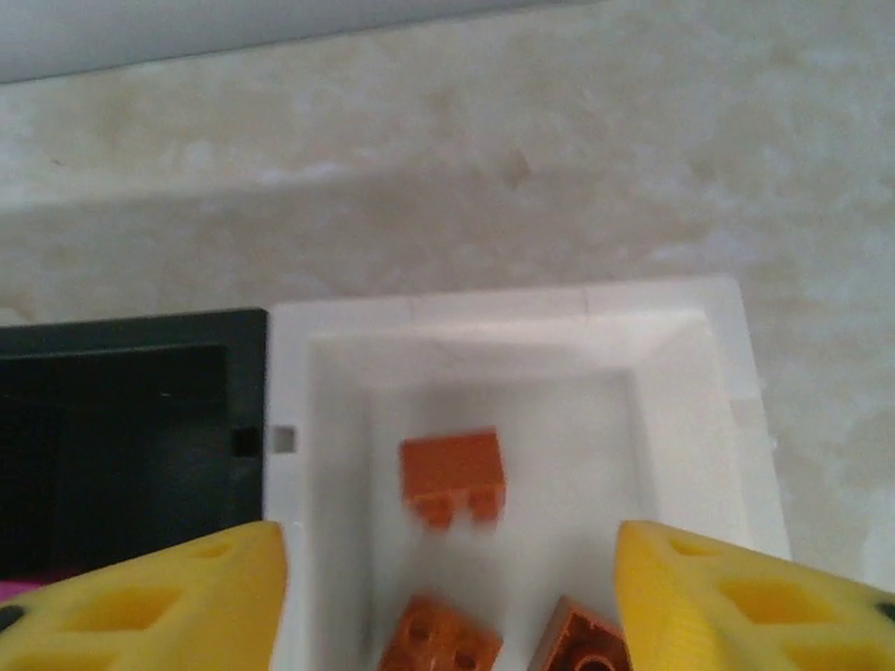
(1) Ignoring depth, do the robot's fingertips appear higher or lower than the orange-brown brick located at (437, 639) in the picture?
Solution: Higher
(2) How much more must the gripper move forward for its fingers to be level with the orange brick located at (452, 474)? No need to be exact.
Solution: About 3 inches
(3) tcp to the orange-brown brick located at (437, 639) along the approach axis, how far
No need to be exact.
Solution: About 2 inches
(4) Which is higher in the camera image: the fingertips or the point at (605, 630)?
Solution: The fingertips
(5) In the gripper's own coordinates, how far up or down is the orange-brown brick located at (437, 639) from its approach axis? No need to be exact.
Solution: 3 inches down
